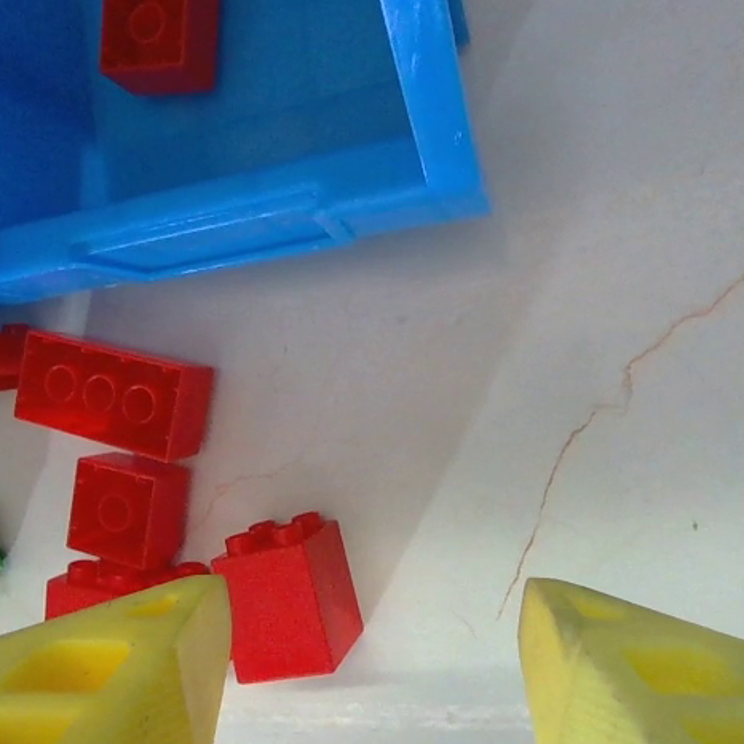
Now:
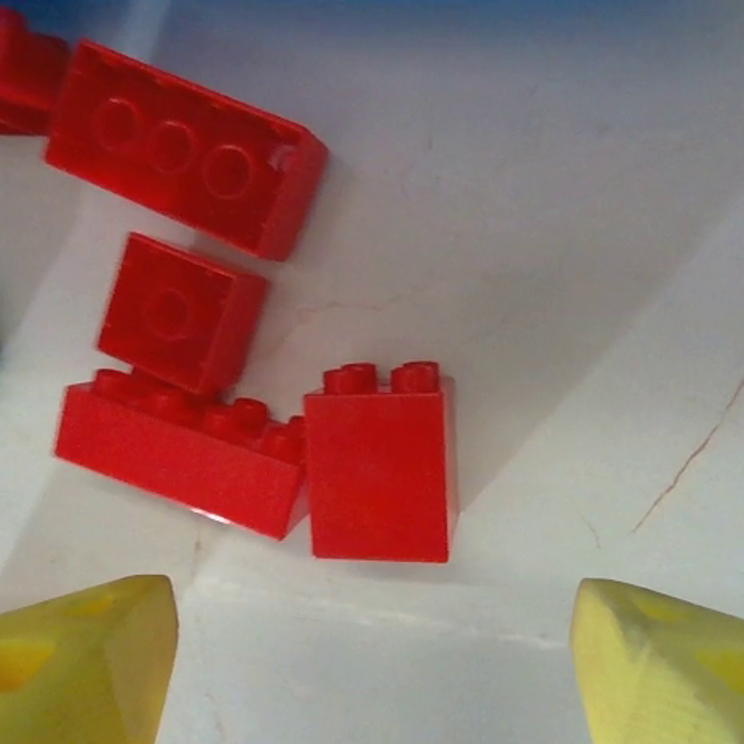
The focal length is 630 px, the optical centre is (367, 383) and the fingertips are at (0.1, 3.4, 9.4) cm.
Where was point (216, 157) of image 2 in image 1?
[129, 395]
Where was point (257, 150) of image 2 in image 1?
[156, 386]
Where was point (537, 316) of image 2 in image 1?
[386, 462]
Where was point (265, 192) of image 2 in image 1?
[165, 414]
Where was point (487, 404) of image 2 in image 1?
[365, 536]
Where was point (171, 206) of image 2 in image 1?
[105, 434]
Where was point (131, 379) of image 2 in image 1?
[95, 566]
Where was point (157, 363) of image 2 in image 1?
[111, 550]
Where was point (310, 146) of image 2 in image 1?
[193, 374]
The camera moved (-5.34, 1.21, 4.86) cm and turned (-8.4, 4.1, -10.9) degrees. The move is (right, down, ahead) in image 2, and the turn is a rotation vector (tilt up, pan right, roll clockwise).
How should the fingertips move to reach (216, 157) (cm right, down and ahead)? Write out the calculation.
In image 1: (129, 395)
Lens distortion: small
Without the rotation = (129, 395) rotated by (8.4, -4.1, 10.9) degrees = (84, 250)
Shift in x = 84 − 216 = -132 px
Pixels from centre = 84 − 367 = -283 px
Depth = (focal length × move right − pixels from centre × move ahead) ÷ shift = (630 × (-5.34) − (-283) × 4.86) ÷ (-132) = (-3364.2 − (-1375.38)) ÷ (-132) = -1988.82 ÷ (-132) = 15.1 cm
Right of the camera = (x − centre x) × depth ÷ focal length = (216 − 367) × 15.1 ÷ 630 = -3.6 cm
Down from the camera = (y − centre y) × depth ÷ focal length = (157 − 383) × 15.1 ÷ 630 = -5.4 cm
Offset = (right, down, depth) − fingertips = (-3.6, -5.4, 15.1) − (0.1, 3.4, 9.4) = (-3.7, -8.8, 5.7) cm
Is that point where the fingertips would close? no
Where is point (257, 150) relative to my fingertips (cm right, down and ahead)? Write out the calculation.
In image 1: (156, 386)
Lens distortion: small
Without the rotation = (156, 386) rotated by (8.4, -4.1, 10.9) degrees = (114, 246)
Shift in x = 114 − 257 = -143 px
Pixels from centre = 114 − 367 = -253 px
Depth = (focal length × move right − pixels from centre × move ahead) ÷ shift = (630 × (-5.34) − (-253) × 4.86) ÷ (-143) = (-3364.2 − (-1229.58)) ÷ (-143) = -2134.62 ÷ (-143) = 14.9 cm
Right of the camera = (x − centre x) × depth ÷ focal length = (257 − 367) × 14.9 ÷ 630 = -2.6 cm
Down from the camera = (y − centre y) × depth ÷ focal length = (150 − 383) × 14.9 ÷ 630 = -5.5 cm
Offset = (right, down, depth) − fingertips = (-2.6, -5.5, 14.9) − (0.1, 3.4, 9.4) = (-2.7, -8.9, 5.5) cm
Is that point where the fingertips would close? no
